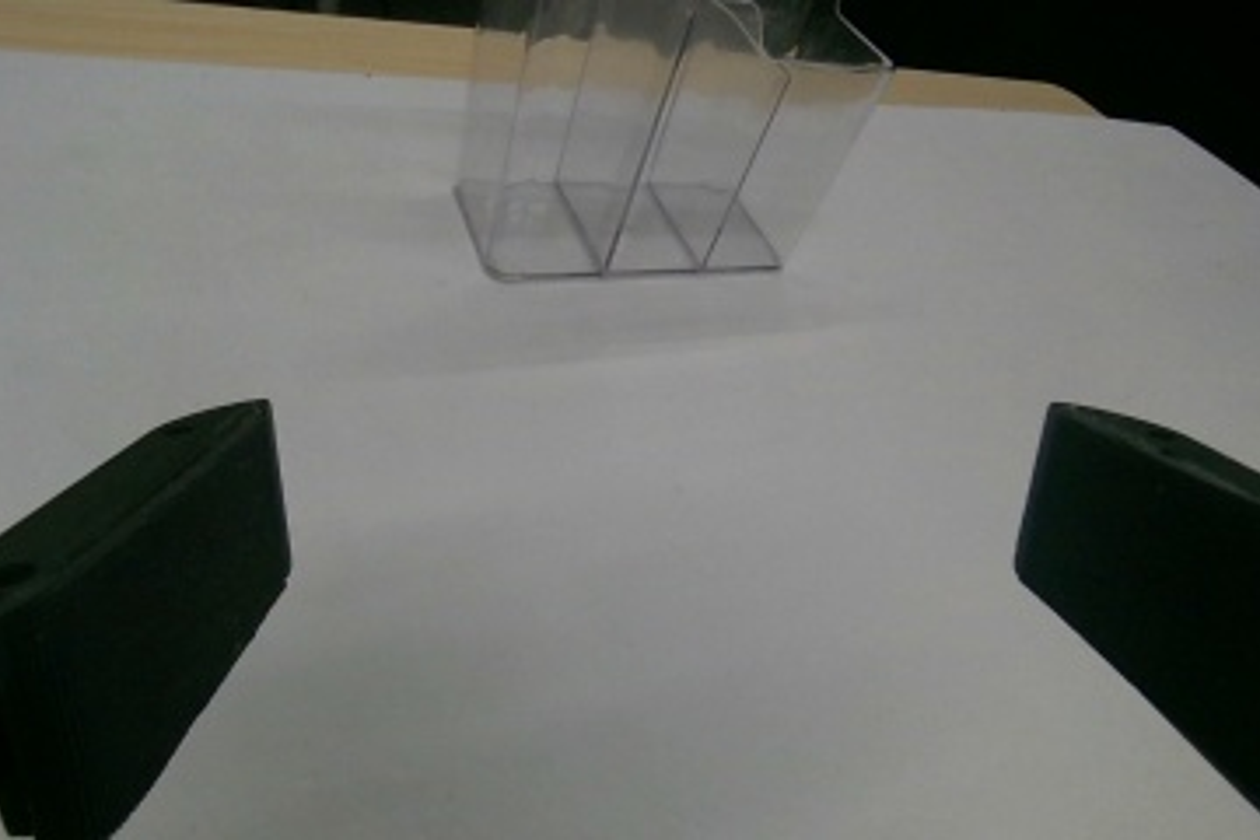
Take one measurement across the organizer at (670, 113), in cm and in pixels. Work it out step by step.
Actual size ~ 13.7 cm
Opposite edges: (463, 140), (852, 140)
Size in the image = 852 - 463 = 389 px
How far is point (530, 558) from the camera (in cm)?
19.1
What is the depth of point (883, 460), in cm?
24.9
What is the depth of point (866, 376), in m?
0.274
